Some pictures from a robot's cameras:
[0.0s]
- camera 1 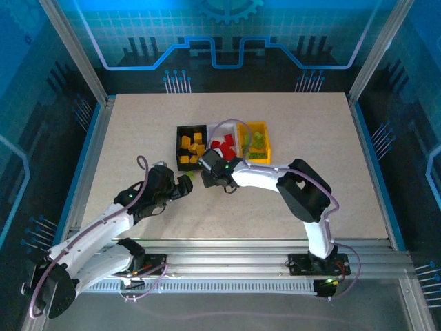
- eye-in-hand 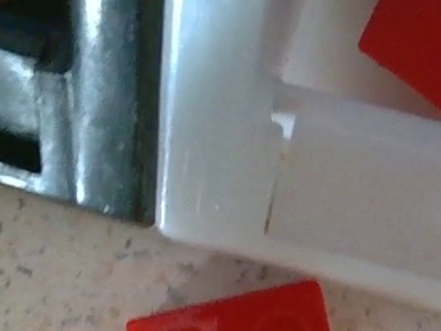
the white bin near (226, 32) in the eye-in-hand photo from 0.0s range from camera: 2.6 in
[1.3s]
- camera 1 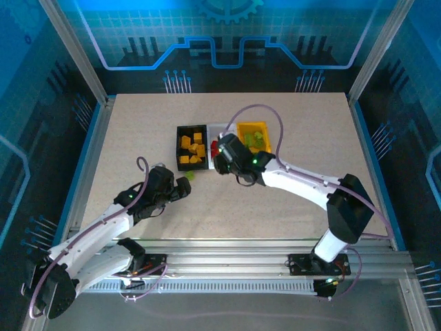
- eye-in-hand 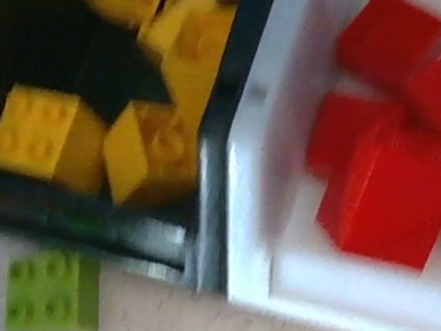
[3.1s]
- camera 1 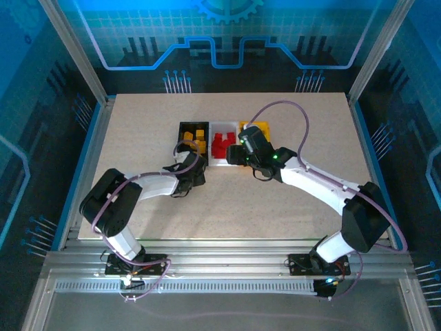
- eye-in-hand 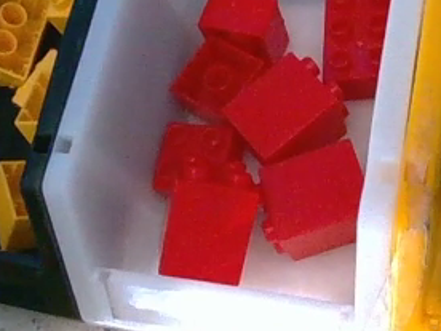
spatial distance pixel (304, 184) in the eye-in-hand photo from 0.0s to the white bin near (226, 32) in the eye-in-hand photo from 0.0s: 0.9 in
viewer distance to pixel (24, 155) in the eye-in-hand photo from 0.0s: 3.5 in
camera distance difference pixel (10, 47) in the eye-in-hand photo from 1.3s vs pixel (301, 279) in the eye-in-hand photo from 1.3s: 2.2 in
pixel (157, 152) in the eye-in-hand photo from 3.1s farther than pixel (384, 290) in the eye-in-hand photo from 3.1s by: 4.0 in
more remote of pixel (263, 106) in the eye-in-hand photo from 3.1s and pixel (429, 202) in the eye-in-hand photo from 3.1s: pixel (263, 106) in the eye-in-hand photo from 3.1s
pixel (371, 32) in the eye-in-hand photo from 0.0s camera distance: 3.8 in
